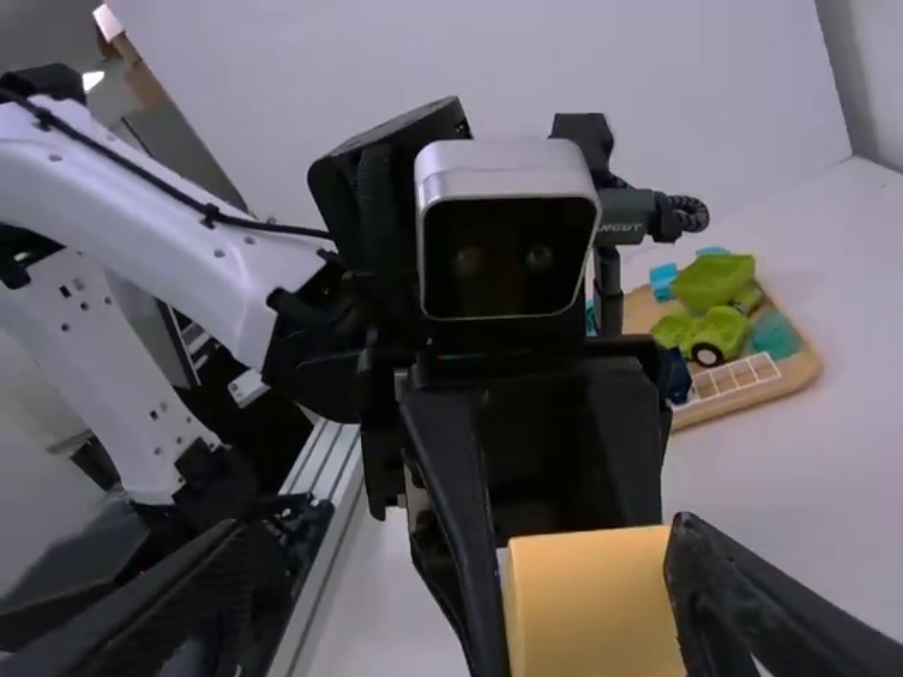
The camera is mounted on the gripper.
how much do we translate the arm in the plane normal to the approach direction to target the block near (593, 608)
2.4 cm to the right, 1.1 cm down.
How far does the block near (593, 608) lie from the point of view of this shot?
9.6 cm.
